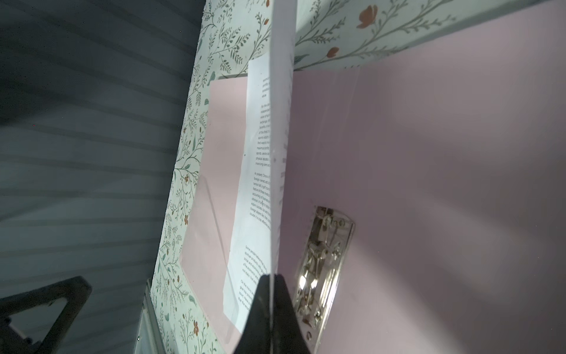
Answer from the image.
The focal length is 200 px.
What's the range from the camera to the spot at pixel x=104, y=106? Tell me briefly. Roughly 39.4 centimetres.
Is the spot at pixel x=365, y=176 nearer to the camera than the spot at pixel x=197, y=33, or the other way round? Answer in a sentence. The spot at pixel x=365, y=176 is closer.
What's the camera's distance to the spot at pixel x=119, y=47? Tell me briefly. Somewhere near 38.6 centimetres.
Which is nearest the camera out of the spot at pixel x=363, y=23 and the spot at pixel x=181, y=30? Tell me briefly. Going with the spot at pixel x=363, y=23.
